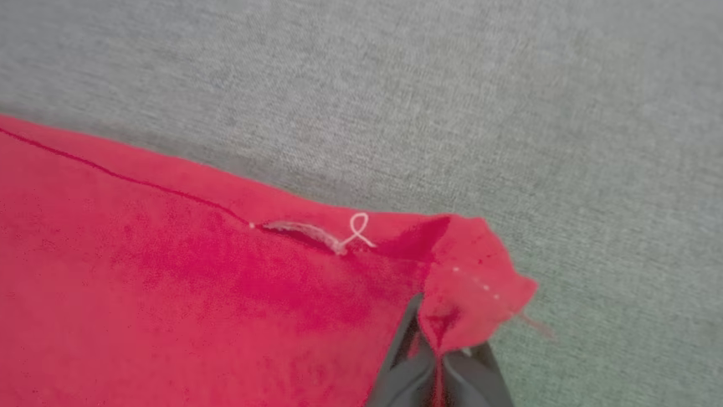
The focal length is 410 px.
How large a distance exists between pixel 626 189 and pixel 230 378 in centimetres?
15.3

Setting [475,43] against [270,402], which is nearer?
[270,402]

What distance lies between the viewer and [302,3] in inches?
7.14

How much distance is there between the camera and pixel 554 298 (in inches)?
5.34

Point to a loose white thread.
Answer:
(366,239)

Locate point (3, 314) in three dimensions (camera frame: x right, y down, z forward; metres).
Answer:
(-0.113, 0.035, 0.145)

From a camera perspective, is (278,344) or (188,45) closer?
(278,344)

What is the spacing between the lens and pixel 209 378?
0.131m

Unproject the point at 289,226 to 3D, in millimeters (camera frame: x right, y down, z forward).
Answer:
(-23, 8, 139)

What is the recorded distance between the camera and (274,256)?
0.457ft

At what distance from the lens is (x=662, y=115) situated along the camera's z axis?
155 millimetres

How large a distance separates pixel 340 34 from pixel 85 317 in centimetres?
13.4

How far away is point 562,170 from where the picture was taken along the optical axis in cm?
15.0

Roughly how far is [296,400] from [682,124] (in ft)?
0.584

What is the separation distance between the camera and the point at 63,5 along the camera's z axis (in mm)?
190

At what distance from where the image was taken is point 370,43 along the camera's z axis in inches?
6.79

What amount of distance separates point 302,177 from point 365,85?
1.75 inches
